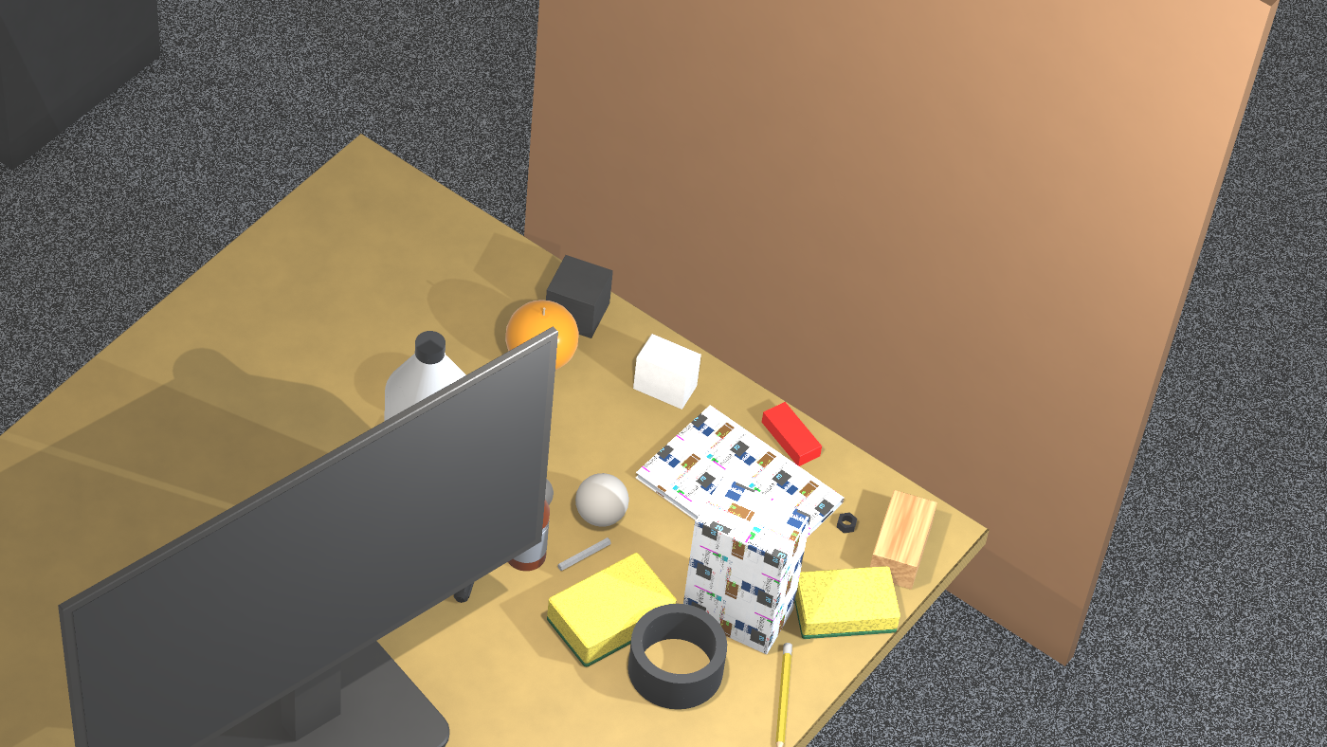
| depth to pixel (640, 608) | 10.8 feet |
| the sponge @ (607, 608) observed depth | 10.8 feet |
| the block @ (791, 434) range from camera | 11.4 feet |
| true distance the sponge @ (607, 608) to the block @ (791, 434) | 1.1 feet |
